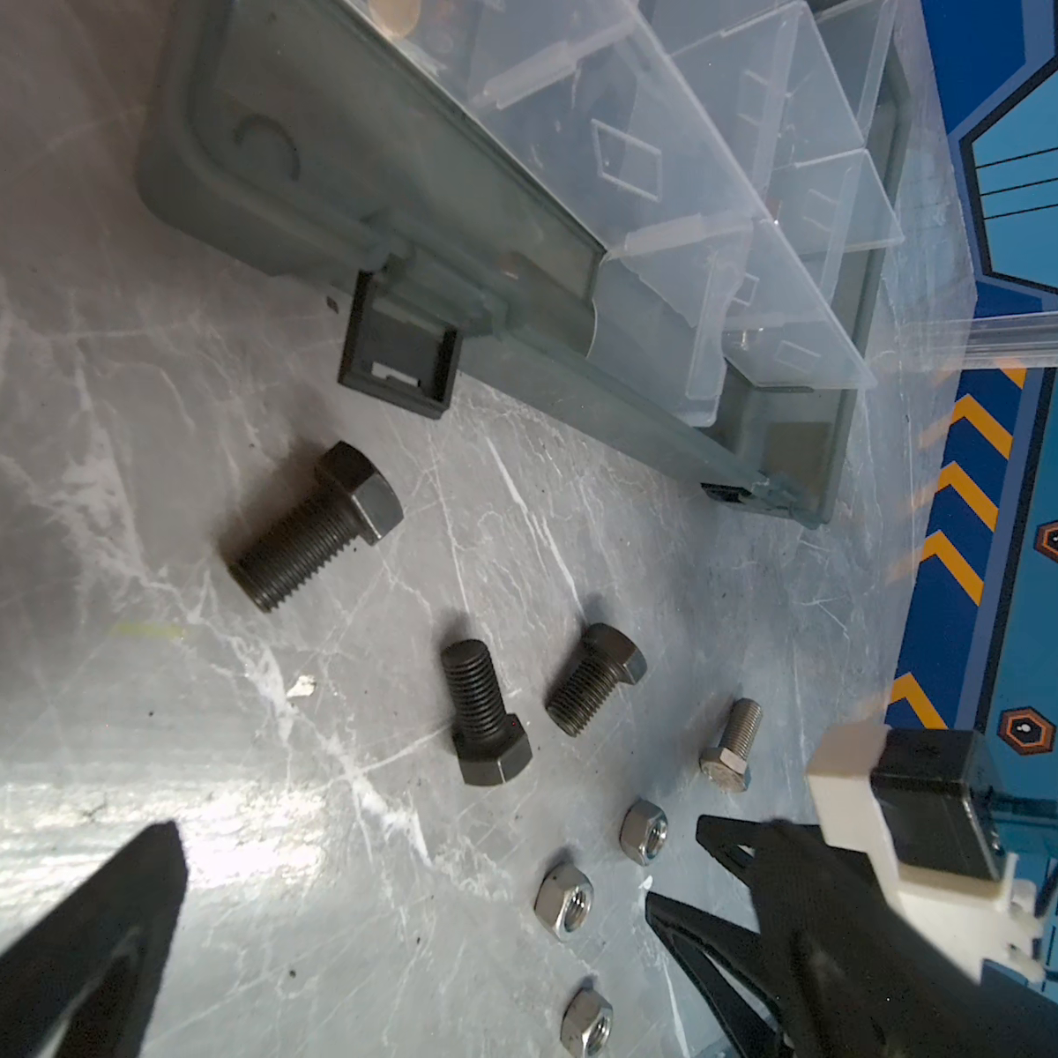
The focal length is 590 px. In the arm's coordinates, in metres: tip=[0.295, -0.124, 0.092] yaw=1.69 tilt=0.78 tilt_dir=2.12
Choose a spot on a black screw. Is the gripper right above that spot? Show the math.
Black screw: at (353, 504)
Where the gripper would land: (254, 690)
Gap right in the image ≈ 0.017 m
Gap up in the image ≈ 0.046 m
Image right, in the arm's axes = (cos(yaw), sin(yaw)) = (cos(1.69), sin(1.69)) = (-0.119, 0.993)
Image up, in the arm's axes = (-sin(yaw), cos(yaw)) = (-0.993, -0.119)
Move = gap right × image right + gap up × image up = 0.017 × (-0.119, 0.993) + 0.046 × (-0.993, -0.119) = (-0.048, 0.011) m
Goal = tip + move = (0.295, -0.124) + (-0.048, 0.011) = (0.247, -0.113) m
Distance to move = √((-0.048)² + 0.011²) = 0.049 m
Lined up (within 0.02 m)? 0.049 ≥ 0.02, so no
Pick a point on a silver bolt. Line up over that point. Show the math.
Silver bolt: at (724, 762)
Where the gripper would land: (254, 690)
Gap right in the image ≈ 0.250 m
Gap up in the image ≈ -0.111 m
Image right, in the arm's axes = (cos(yaw), sin(yaw)) = (cos(1.69), sin(1.69)) = (-0.119, 0.993)
Image up, in the arm's axes = (-sin(yaw), cos(yaw)) = (-0.993, -0.119)
Move = gap right × image right + gap up × image up = 0.250 × (-0.119, 0.993) + (-0.111) × (-0.993, -0.119) = (0.080, 0.261) m
Goal = tip + move = (0.295, -0.124) + (0.080, 0.261) = (0.375, 0.137) m
Distance to move = √(0.080² + 0.261²) = 0.273 m
Lined up already (within 0.02 m)? 0.273 ≥ 0.02, so no
